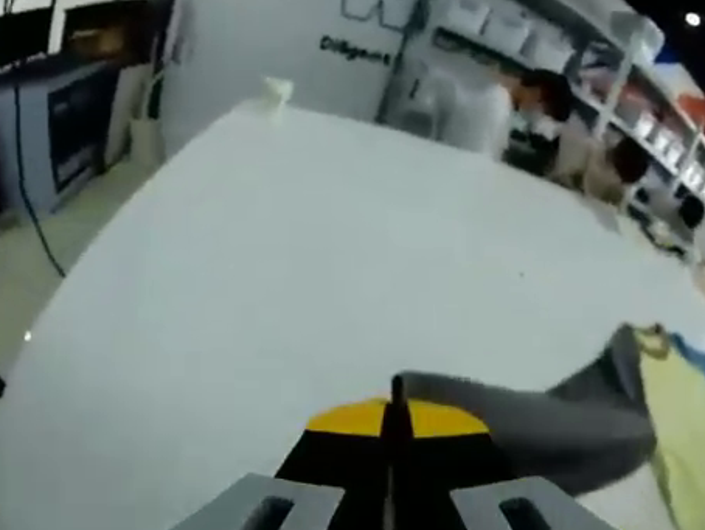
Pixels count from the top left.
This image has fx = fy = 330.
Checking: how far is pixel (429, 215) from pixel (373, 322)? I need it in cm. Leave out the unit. 24.9
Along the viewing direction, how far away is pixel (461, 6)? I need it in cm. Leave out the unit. 143.2
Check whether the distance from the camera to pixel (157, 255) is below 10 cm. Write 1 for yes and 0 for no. 0
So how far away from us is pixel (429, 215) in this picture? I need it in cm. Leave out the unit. 47.0
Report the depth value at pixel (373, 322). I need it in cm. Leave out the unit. 27.3
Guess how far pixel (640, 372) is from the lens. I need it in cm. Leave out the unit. 27.3
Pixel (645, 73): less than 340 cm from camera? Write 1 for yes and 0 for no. 1
